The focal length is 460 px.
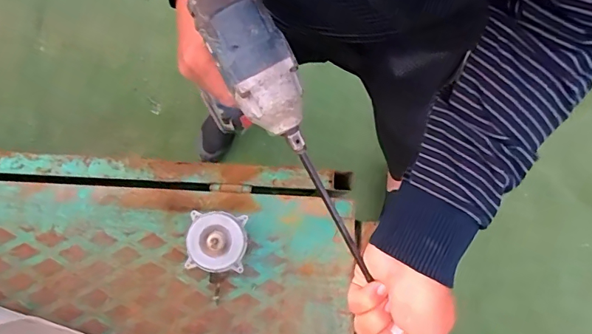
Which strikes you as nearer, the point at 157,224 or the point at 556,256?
the point at 157,224

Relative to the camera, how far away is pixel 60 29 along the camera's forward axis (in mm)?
1504

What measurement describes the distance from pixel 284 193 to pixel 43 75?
1022 millimetres

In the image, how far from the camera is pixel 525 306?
1.594 m

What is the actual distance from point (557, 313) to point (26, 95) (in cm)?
188.3

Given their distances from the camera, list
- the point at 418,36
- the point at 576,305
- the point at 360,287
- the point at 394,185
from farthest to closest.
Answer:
the point at 576,305
the point at 394,185
the point at 418,36
the point at 360,287

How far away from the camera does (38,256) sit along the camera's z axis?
2.697 ft

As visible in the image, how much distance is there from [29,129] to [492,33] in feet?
4.568

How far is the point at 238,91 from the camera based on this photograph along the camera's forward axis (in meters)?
0.352

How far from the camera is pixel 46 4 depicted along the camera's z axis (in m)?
1.514

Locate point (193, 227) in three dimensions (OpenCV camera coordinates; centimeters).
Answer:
(-17.1, 10.2, 77.1)

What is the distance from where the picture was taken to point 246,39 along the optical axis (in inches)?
13.41

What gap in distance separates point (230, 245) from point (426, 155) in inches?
18.26

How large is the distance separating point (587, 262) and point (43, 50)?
1.972 m

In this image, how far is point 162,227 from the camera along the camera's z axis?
84.7 cm

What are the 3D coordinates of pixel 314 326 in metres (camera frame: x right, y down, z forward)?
(0.034, 0.292, 0.839)

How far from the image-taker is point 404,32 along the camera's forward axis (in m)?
0.493

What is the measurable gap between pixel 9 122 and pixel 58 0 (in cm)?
44.5

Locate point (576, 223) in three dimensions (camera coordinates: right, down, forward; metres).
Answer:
(1.009, 0.203, 1.650)

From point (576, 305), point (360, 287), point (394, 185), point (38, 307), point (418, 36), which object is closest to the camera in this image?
point (360, 287)

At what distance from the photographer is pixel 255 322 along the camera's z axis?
839mm

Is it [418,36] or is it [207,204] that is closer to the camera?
[418,36]

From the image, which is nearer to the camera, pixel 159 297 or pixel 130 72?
pixel 159 297
